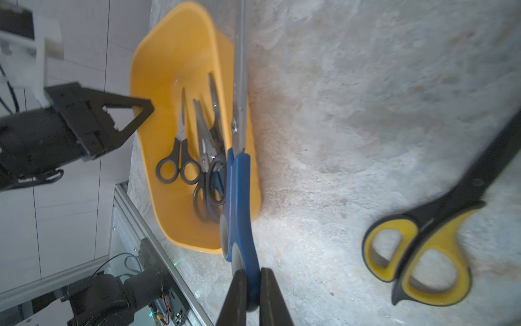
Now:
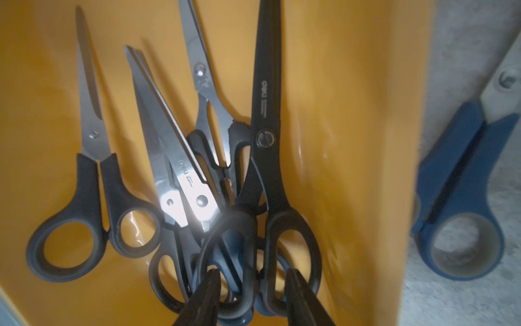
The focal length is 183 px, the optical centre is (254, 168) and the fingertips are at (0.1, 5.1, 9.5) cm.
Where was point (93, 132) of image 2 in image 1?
[181, 130]
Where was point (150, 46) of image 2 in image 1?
[202, 98]
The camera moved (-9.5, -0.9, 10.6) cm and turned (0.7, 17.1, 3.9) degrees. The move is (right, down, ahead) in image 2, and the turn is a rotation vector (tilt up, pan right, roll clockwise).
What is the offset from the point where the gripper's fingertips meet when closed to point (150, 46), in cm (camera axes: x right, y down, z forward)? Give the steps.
Same point in image 1: (202, 98)
Lens distortion: small
With the camera's turn undone = (202, 98) rotated by (-0.7, -17.1, -3.9) degrees = (130, 97)
Disparity in y = 97 - 46 = 51 px
Pixels from centre = 97 - 168 = -71 px
Depth = (focal length * move down - pixels from centre * move ahead) / disparity = (183 * (-0.9) - (-71) * 10.6) / 51 = (-164.7 - (-752.6)) / 51 = 587.9 / 51 = 11.5 cm
Right of the camera ≈ -6.6 cm
Down from the camera ≈ -7.2 cm
Offset = (right, down, depth) - fingertips = (-6.6, -7.2, 11.5) - (0.1, 5.1, 9.5) = (-6.7, -12.3, 2.0) cm
Between the fingers? no
